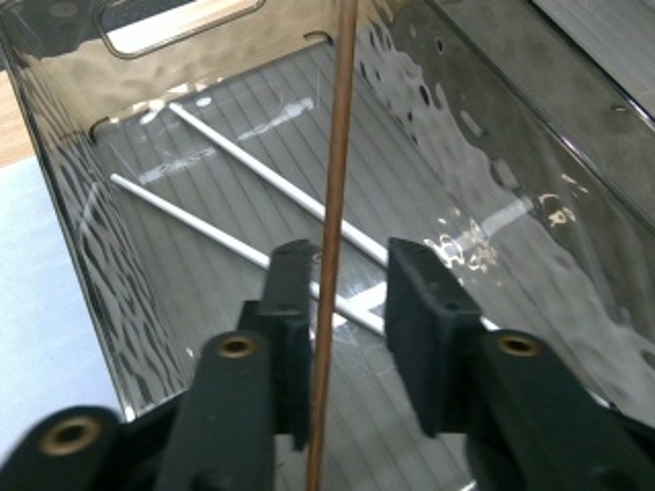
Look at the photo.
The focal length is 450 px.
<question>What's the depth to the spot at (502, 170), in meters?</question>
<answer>The spot at (502, 170) sits about 0.179 meters away.</answer>
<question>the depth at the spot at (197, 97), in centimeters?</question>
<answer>It's 24.6 centimeters away.</answer>
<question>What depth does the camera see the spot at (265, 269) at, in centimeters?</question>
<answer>Roughly 20.4 centimeters.</answer>
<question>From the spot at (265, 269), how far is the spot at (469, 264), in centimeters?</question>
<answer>Just about 9.4 centimeters.</answer>
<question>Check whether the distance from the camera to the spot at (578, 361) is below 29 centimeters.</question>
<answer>yes</answer>
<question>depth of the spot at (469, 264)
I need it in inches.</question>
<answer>I'd estimate 8.1 inches.</answer>
